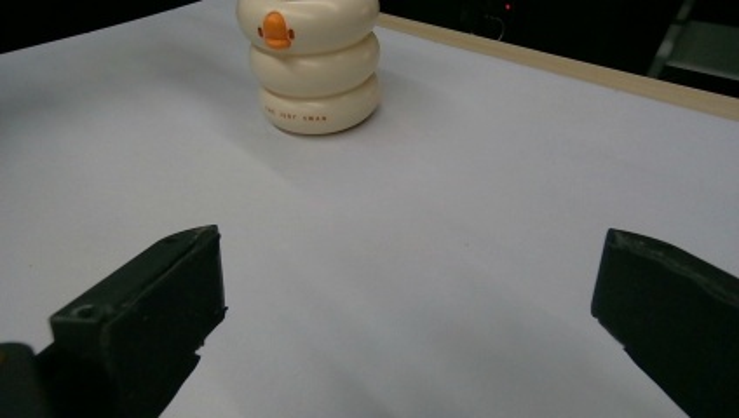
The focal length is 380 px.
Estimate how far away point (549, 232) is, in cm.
21.9
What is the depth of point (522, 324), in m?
0.179
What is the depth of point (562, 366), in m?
0.163
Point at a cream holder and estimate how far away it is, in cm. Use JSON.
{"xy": [314, 53], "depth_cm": 25.7}
